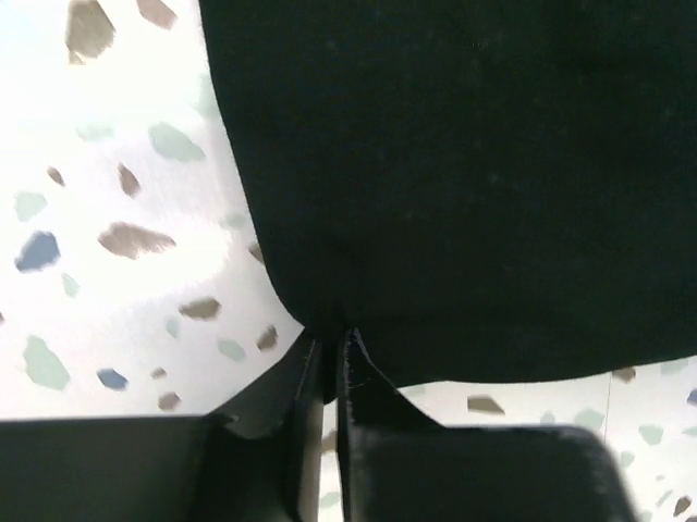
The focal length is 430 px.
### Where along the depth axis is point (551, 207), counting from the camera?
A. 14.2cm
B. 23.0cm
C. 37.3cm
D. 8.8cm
A. 14.2cm

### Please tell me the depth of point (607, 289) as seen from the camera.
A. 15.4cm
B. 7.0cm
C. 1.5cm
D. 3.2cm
A. 15.4cm

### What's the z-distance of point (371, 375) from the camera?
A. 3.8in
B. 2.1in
A. 3.8in

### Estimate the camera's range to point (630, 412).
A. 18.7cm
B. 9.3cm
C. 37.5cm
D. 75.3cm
A. 18.7cm

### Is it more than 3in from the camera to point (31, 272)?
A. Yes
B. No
A. Yes

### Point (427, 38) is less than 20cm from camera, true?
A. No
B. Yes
B. Yes

